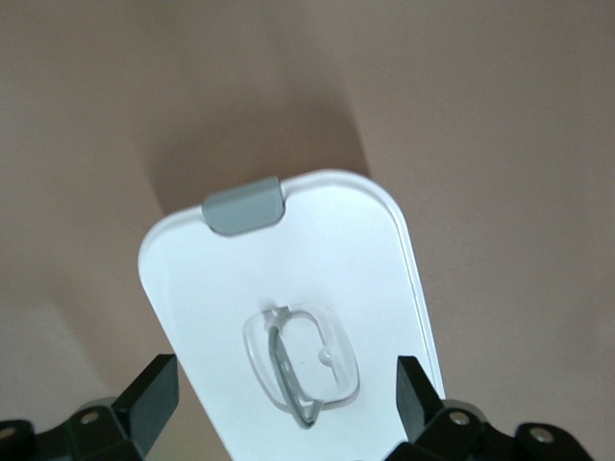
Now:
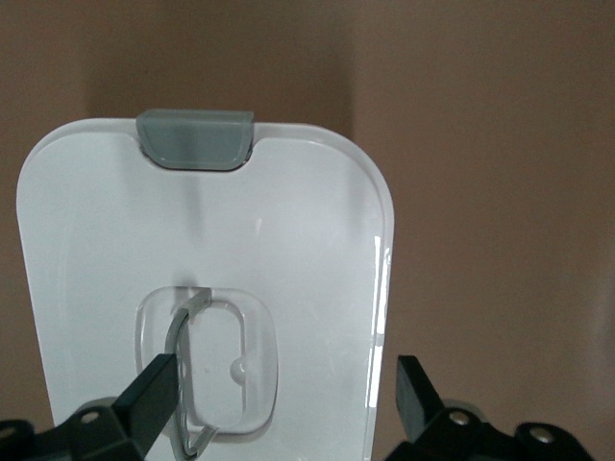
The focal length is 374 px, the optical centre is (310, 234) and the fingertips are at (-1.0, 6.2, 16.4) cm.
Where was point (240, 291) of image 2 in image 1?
[309, 302]
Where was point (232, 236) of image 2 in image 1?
[290, 267]
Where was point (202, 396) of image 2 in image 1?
[305, 381]
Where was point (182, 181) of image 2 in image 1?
[244, 241]
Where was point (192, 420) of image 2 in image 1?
[303, 398]
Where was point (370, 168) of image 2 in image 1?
[377, 192]
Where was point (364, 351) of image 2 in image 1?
[413, 321]
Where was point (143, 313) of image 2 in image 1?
[246, 336]
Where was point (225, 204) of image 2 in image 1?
[278, 247]
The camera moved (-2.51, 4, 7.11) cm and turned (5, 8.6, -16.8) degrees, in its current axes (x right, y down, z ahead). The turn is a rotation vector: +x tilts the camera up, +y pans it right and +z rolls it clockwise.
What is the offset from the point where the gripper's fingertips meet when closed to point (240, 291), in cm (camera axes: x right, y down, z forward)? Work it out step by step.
Same point in image 1: (309, 302)
Lens distortion: small
Without the rotation = (309, 302) rotated by (-5, -8.6, 16.8) degrees = (227, 326)
Disparity in y = 326 − 291 = 35 px
Pixels from centre = 326 − 234 = 92 px
Depth = (focal length × move down − pixels from centre × move ahead) / disparity = (374 × 4 − 92 × 7.11) / 35 = (1496 − 654.12) / 35 = 841.88 / 35 = 24.1 cm
Right of the camera = (x − centre x) × depth / focal length = (240 − 310) × 24.1 / 374 = -4.5 cm
Down from the camera = (y − centre y) × depth / focal length = (291 − 234) × 24.1 / 374 = 3.7 cm
From the fingertips = (right, down, depth) − fingertips = (-4.5, 3.7, 24.1) − (-1.0, 6.2, 16.4) = (-3.5, -2.5, 7.7) cm
Would closing now pinch that exact spot? no
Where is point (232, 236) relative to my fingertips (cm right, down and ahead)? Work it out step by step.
Same point in image 1: (290, 267)
Lens distortion: small
Without the rotation = (290, 267) rotated by (-5, -8.6, 16.8) degrees = (219, 285)
Disparity in y = 285 − 236 = 49 px
Pixels from centre = 285 − 234 = 51 px
Depth = (focal length × move down − pixels from centre × move ahead) / disparity = (374 × 4 − 51 × 7.11) / 49 = (1496 − 362.61) / 49 = 1133.39 / 49 = 23.1 cm
Right of the camera = (x − centre x) × depth / focal length = (232 − 310) × 23.1 / 374 = -4.8 cm
Down from the camera = (y − centre y) × depth / focal length = (236 − 234) × 23.1 / 374 = 0.1 cm
From the fingertips = (right, down, depth) − fingertips = (-4.8, 0.1, 23.1) − (-1.0, 6.2, 16.4) = (-3.8, -6.1, 6.7) cm
Would closing now pinch that exact spot? no
